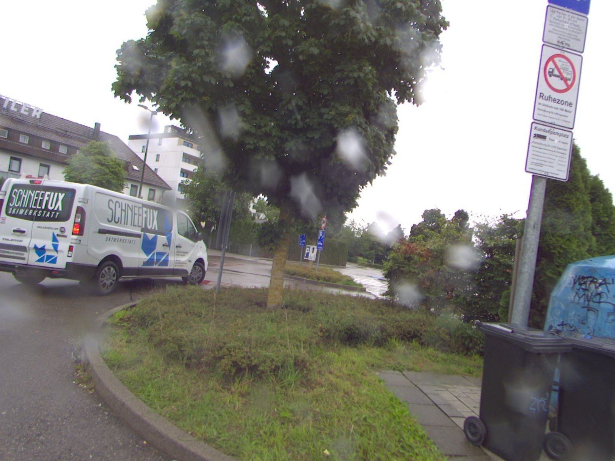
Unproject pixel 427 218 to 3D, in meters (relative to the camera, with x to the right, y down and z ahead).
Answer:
(12.08, -1.13, 37.77)

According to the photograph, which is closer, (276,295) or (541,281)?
(541,281)

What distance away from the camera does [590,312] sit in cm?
325

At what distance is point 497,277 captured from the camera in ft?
23.0

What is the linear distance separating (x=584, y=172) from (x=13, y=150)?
163 feet

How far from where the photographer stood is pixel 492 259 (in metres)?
7.54

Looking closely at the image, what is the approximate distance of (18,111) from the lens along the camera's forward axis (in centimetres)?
4425

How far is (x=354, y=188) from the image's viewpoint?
5.63m

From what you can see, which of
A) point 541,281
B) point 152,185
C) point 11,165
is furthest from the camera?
point 152,185

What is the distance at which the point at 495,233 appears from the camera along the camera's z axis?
7521mm

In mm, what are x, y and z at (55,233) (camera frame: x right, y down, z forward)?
(-4266, 56, 6607)

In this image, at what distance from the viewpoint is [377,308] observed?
736 centimetres

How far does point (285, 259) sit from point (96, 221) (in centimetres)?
358

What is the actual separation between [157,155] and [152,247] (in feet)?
251

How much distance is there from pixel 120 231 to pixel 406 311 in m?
6.12

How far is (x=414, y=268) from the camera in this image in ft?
27.8

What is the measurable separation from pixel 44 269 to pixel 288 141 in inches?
192

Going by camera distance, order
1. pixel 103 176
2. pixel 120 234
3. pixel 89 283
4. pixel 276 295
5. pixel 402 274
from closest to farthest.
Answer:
1. pixel 276 295
2. pixel 89 283
3. pixel 120 234
4. pixel 402 274
5. pixel 103 176

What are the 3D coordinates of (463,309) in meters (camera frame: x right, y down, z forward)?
(3.29, 1.59, 7.80)

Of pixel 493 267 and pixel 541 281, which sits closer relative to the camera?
pixel 541 281

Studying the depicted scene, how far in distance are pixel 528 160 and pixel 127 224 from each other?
7143 mm

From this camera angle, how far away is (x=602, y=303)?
3.12 meters

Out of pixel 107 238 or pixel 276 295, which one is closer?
pixel 276 295
